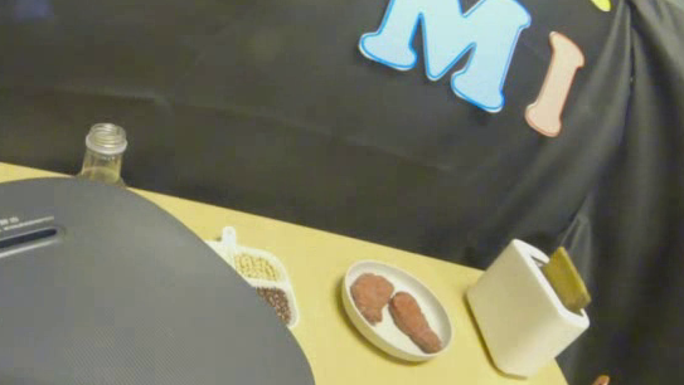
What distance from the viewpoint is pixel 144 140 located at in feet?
1.932

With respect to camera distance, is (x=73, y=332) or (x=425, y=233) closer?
(x=73, y=332)

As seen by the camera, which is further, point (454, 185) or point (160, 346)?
point (454, 185)

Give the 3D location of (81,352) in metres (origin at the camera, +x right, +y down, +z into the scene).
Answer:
(-0.112, 0.082, 0.138)

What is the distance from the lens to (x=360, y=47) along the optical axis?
2.123 ft

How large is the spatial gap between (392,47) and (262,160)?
32.7 cm

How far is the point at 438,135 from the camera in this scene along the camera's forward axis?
799mm

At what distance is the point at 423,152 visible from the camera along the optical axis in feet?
2.649

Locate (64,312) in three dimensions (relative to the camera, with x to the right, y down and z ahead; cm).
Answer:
(-13.0, 6.5, 15.1)

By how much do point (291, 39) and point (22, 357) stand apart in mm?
602

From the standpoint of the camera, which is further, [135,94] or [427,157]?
[427,157]

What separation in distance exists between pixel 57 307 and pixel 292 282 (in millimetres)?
475

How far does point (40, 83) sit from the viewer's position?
47.3cm

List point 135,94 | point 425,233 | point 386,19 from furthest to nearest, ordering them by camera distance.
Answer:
point 425,233 > point 386,19 > point 135,94

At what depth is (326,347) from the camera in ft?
1.694

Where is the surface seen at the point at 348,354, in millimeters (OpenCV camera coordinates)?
(22, 249, 525)

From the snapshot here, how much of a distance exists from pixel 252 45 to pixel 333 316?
480mm

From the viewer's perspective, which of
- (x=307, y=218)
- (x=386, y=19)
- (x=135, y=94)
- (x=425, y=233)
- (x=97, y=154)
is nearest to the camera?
(x=97, y=154)

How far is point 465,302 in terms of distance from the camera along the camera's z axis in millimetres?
841

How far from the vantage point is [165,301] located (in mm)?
191

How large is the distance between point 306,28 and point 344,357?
1.814 feet

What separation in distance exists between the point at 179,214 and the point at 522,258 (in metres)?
0.649

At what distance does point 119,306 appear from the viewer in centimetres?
17.2
